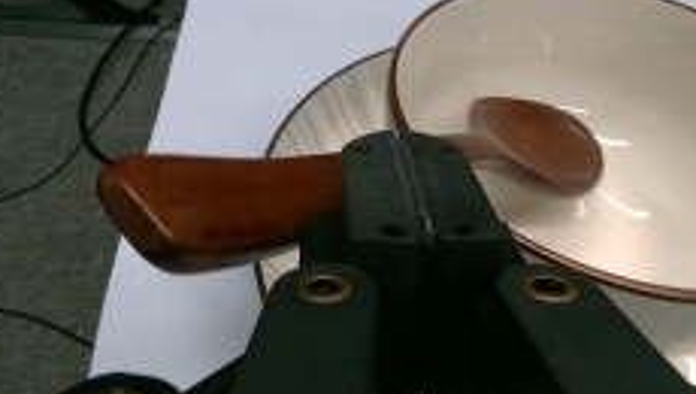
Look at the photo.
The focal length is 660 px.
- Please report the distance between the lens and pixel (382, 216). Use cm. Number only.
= 9.0
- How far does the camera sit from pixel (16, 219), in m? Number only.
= 1.049
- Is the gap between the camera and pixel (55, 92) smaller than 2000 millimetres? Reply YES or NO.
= YES
